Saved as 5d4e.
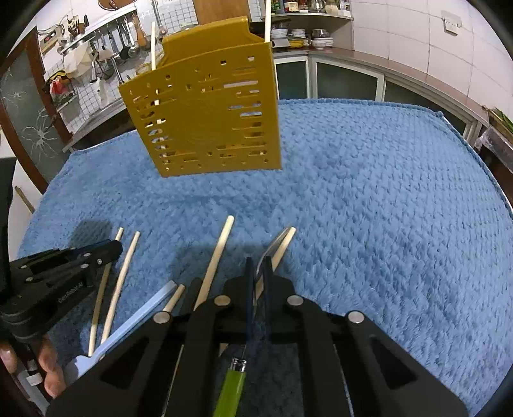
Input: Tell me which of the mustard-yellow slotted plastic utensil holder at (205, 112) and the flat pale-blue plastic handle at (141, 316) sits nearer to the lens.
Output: flat pale-blue plastic handle
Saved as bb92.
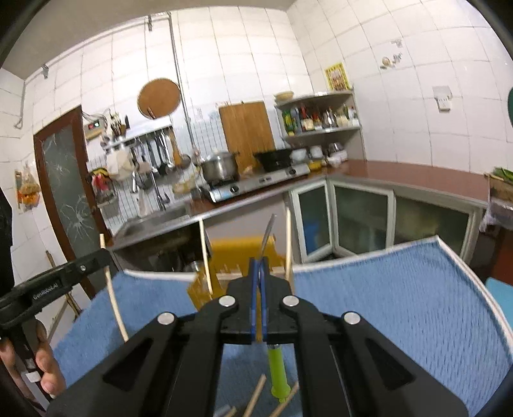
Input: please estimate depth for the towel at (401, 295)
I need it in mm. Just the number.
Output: 280
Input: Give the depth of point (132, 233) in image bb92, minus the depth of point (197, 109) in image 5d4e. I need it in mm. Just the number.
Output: 851
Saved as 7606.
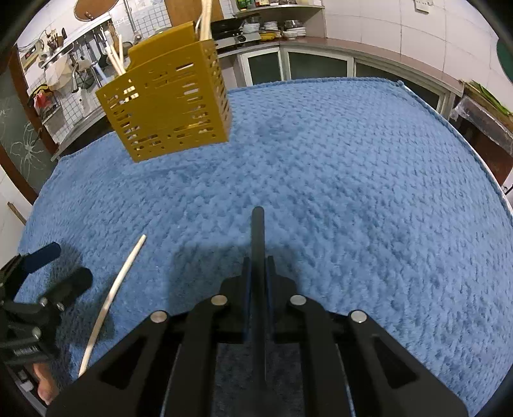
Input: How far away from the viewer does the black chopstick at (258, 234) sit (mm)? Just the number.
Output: 141
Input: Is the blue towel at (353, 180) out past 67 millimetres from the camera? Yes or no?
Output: yes
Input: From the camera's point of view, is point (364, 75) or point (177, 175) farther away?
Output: point (364, 75)
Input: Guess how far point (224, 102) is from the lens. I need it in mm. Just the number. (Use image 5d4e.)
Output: 152
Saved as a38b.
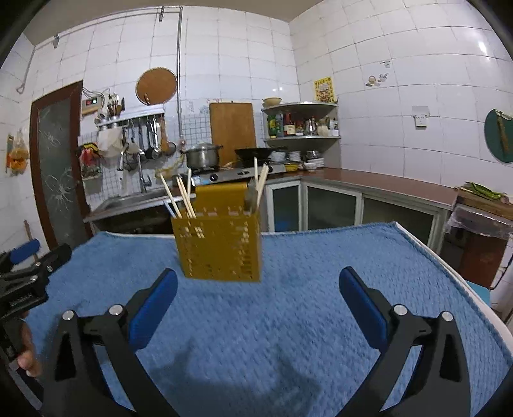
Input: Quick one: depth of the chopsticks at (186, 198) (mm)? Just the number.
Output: 383
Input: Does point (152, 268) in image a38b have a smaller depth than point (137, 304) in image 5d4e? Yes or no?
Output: no
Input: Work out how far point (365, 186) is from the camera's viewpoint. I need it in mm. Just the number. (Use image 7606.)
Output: 161
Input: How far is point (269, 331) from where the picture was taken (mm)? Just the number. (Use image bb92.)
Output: 66
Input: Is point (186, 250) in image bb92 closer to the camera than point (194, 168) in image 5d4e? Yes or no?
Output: no
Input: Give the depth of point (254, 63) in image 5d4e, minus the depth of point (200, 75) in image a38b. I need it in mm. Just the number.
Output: -1312
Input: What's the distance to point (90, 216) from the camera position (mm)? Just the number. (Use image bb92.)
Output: 1234
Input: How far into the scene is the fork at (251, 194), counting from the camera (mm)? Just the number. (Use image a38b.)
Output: 364
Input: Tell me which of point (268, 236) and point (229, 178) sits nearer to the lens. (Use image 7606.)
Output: point (268, 236)
